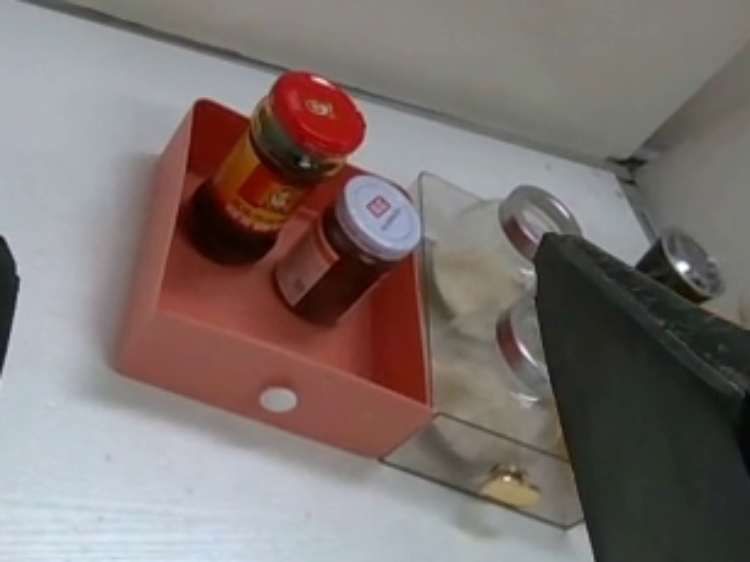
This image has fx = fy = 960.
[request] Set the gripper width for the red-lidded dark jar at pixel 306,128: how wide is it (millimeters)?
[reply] Best guess: 55 millimeters.
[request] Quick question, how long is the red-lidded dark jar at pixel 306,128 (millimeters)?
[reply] About 144 millimeters.
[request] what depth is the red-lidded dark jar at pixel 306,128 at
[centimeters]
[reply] About 56.9 centimeters from the camera.
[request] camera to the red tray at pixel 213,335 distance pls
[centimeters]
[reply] Close to 52.3 centimeters.
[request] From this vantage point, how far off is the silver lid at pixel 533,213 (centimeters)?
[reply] 69.6 centimeters from the camera.
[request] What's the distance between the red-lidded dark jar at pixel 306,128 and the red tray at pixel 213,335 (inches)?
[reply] Straight line: 5.2 inches.
